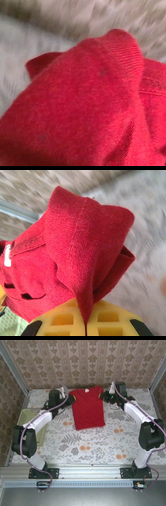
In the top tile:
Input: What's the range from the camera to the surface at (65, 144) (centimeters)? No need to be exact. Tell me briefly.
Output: The z-distance from the camera to the surface at (65, 144) is 6 cm.
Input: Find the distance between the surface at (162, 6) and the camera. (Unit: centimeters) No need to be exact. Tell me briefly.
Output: The z-distance from the camera to the surface at (162, 6) is 51 cm.
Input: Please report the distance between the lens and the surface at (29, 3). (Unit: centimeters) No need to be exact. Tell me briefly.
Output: The surface at (29, 3) lies at roughly 41 cm from the camera.
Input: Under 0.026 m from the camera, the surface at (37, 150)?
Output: nope
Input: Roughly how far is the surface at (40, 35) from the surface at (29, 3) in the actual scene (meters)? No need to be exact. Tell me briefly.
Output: The distance separating the surface at (40, 35) and the surface at (29, 3) is roughly 0.07 m.
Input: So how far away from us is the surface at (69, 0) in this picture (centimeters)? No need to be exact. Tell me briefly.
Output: Looking through the camera, the surface at (69, 0) is about 43 cm away.
